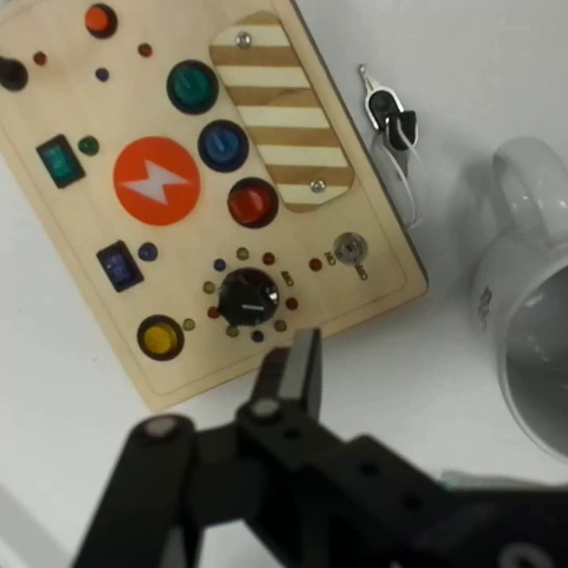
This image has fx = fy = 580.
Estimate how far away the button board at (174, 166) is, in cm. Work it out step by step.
Physical span ≈ 14.7 cm
Edge pixels: (46, 230), (333, 88)
Span in the image = √((333 − 46)² + (230 − 88)²) = 320 px
Depth = focal length × physical span / span in the image = 580 × 14.7 / 320 = 26.6 cm
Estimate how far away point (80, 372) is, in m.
0.314
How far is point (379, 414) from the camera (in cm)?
30.3
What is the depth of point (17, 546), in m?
0.324
